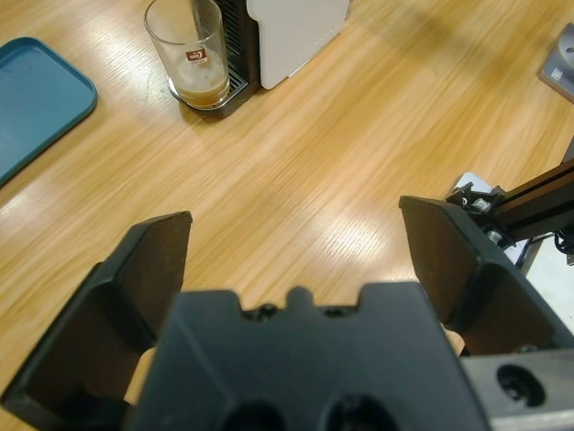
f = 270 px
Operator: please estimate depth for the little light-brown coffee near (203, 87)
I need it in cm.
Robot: The depth is 31.2 centimeters.
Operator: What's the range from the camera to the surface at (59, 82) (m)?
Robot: I'd estimate 0.360 meters.
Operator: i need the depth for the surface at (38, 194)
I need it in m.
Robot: That's 0.312 meters.
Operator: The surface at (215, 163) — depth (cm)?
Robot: Around 34.3 centimeters.
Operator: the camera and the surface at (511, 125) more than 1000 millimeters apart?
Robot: No.
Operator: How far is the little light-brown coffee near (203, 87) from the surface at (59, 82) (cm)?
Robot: I'd say 20.8 centimeters.
